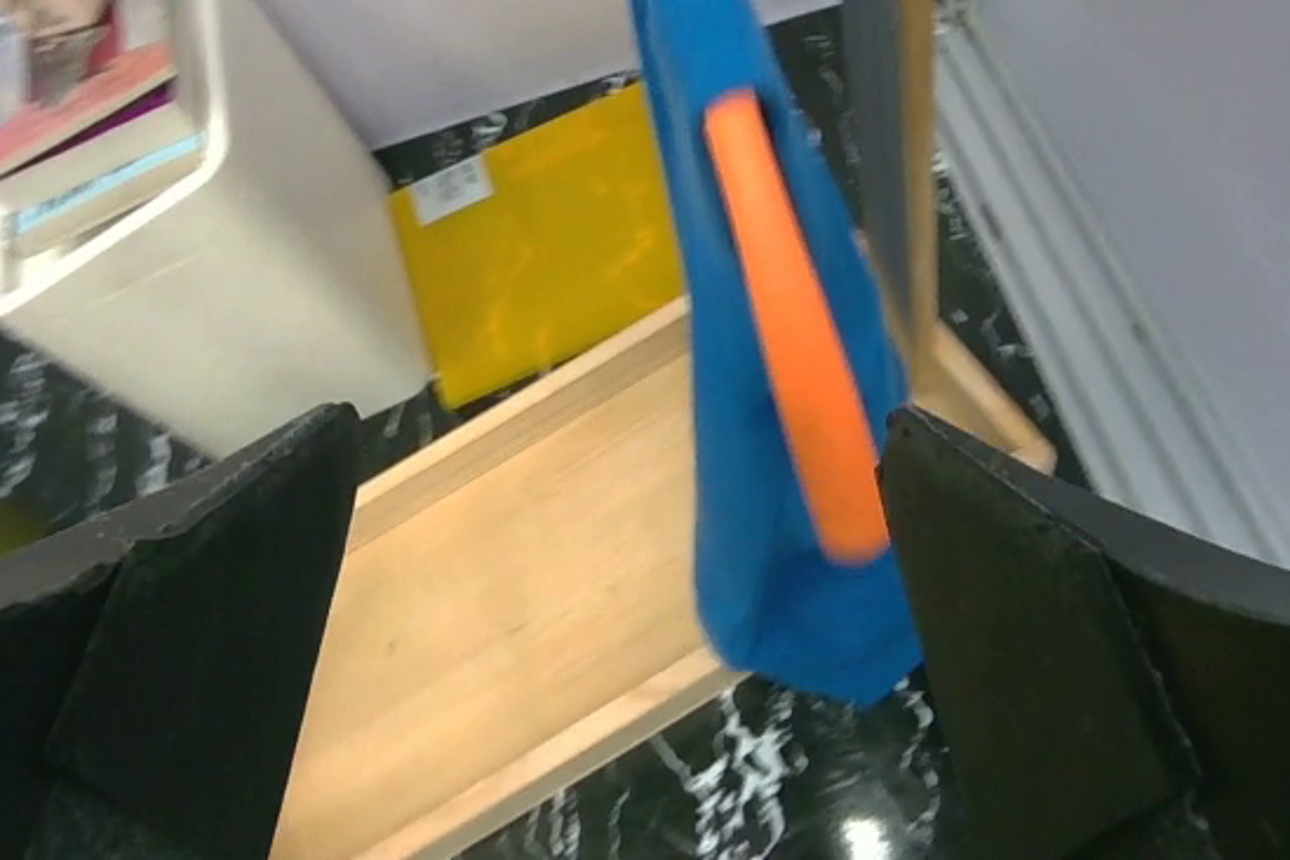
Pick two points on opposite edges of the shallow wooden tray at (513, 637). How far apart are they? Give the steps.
Real size ~ 24.0 cm
Edge pixels: (408, 461), (590, 768)
Size in pixels = sqrt((590 - 408)**2 + (768 - 461)**2) = 357 px
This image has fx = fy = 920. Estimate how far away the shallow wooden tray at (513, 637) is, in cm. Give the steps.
Depth = focal length * real size / size in pixels = 920 * 24.0 / 357 = 61.8 cm
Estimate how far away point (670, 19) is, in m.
0.185
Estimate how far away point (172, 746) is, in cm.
9.1
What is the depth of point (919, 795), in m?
0.518
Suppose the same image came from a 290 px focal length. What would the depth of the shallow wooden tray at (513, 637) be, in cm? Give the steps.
Depth = focal length * real size / size in pixels = 290 * 24.0 / 357 = 19.5 cm
